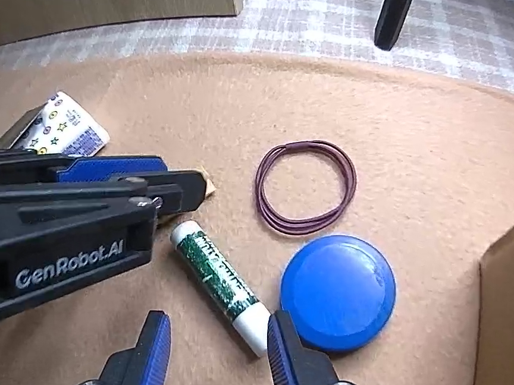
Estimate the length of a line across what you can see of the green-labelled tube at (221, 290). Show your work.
Physical size: about 1.6 cm
Endpoints: (210, 299), (239, 276)
Size in the image = sqrt((239 - 210)^2 + (299 - 276)^2) = 37 px
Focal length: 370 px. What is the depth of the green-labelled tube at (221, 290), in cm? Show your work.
Depth = focal length * physical size / size in the image = 370 * 1.6 / 37 = 16.0 cm
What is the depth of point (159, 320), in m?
0.11
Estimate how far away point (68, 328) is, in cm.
18.2
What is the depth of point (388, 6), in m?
0.19
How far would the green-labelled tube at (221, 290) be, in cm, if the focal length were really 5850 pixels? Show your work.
Depth = focal length * physical size / size in the image = 5850 * 1.6 / 37 = 253.0 cm
